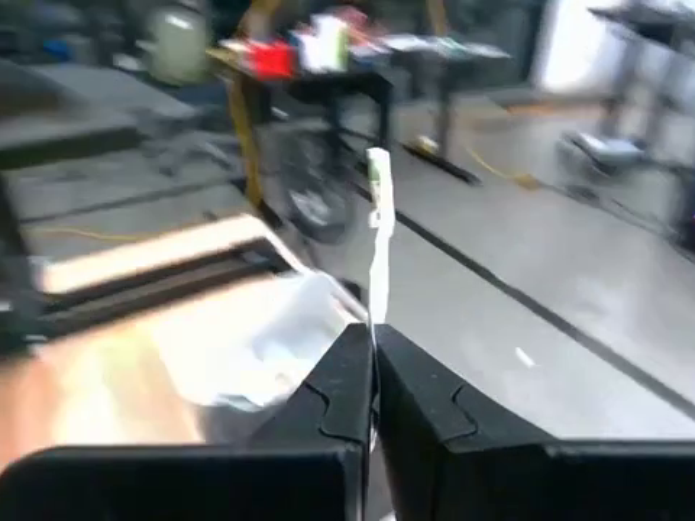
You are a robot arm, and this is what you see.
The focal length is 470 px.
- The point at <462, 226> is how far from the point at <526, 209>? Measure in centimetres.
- Around 48.6 cm.
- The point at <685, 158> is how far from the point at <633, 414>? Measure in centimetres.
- Around 226.4 cm.
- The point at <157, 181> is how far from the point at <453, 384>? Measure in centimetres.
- Around 327.0 cm.
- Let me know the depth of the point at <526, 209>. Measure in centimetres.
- The point at <526, 209> sits about 279.5 cm away.
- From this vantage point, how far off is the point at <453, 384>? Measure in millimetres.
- It's roughly 74 mm from the lens.
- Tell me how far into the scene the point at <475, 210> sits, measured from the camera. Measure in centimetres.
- Roughly 276.2 cm.
